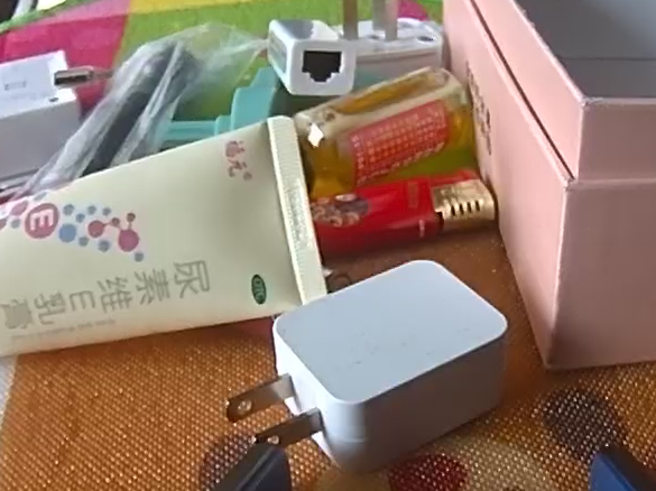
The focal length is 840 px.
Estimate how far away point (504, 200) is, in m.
0.238
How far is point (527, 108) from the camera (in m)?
0.201
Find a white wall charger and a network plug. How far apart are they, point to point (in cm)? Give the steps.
White wall charger: at (391, 366), depth ≈ 17.0 cm
Network plug: at (347, 46), depth ≈ 26.4 cm
Difference in the image plane ≈ 9.4 cm
Depth difference = 26.4 − 17.0 = 9.4 cm
Distance = √(difference in the image plane² + depth difference²) = √(9.4² + 9.4²) = 13.3 cm
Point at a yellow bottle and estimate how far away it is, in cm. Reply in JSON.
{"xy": [386, 130], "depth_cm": 26.1}
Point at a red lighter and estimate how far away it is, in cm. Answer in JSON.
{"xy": [403, 214], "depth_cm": 23.9}
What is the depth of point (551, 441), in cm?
18.1
